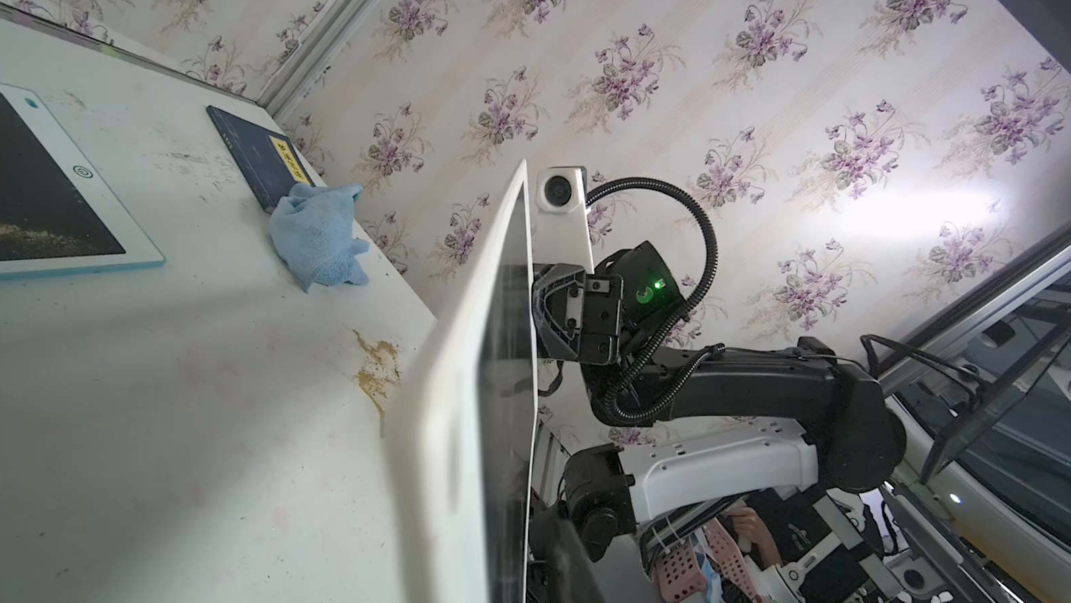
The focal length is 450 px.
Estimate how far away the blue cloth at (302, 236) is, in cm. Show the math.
Actual span ~ 8.9 cm
Endpoints: (272, 239), (351, 232)
Span in pixels = sqrt((351 - 272)**2 + (239 - 232)**2) = 79 px
Distance = focal length * actual span / span in pixels = 450 * 8.9 / 79 = 50.7 cm
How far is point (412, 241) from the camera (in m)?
0.862
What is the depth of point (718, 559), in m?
0.928
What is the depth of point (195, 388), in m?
0.340
